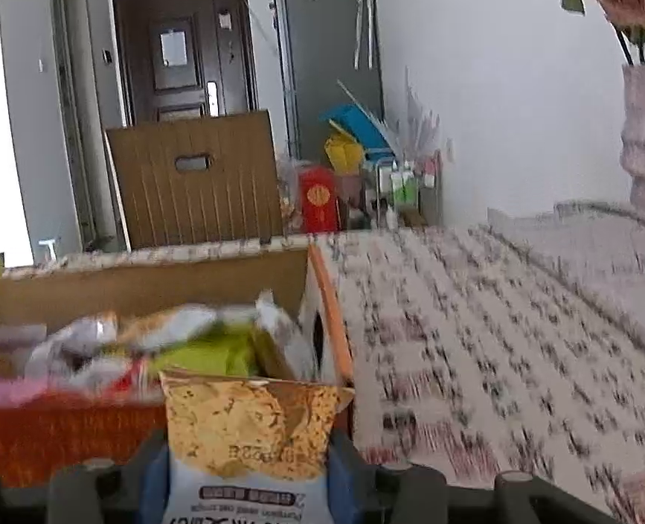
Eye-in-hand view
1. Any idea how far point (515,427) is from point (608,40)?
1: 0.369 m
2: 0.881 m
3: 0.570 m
2
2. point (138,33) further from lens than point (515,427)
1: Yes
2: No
1
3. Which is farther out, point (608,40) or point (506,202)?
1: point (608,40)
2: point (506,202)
2
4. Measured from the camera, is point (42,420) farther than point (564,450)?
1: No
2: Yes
1
